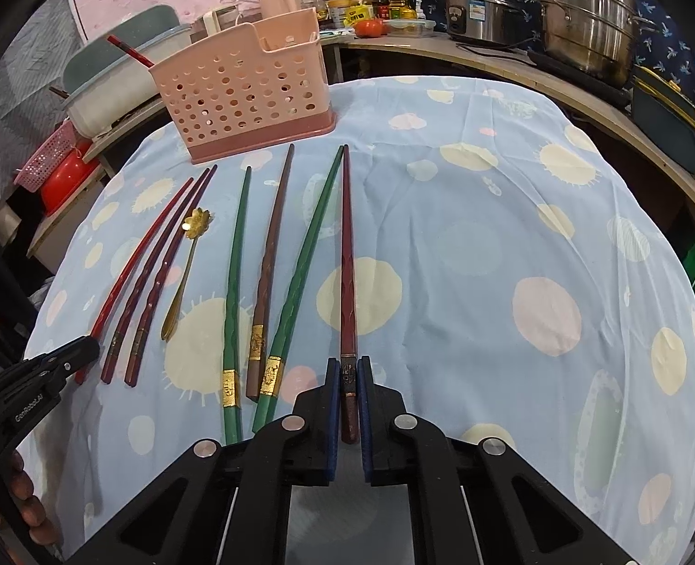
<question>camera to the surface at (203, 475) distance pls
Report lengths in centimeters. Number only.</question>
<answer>4.9</answer>
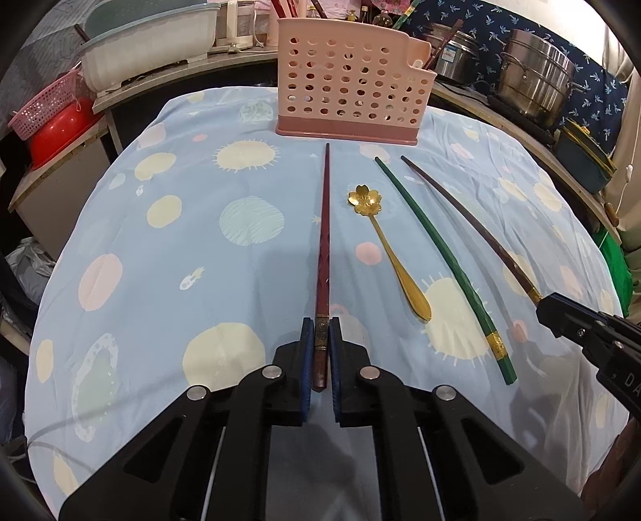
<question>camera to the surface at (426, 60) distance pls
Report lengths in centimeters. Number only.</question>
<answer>22.0</answer>
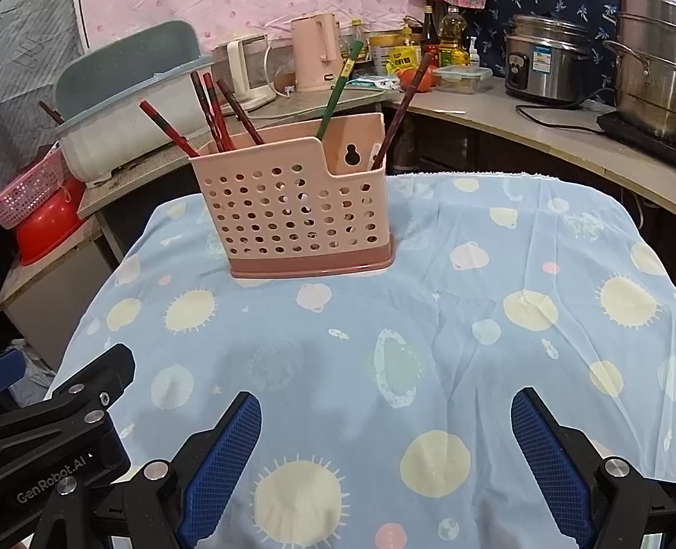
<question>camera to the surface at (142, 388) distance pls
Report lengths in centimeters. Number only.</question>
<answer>29.1</answer>
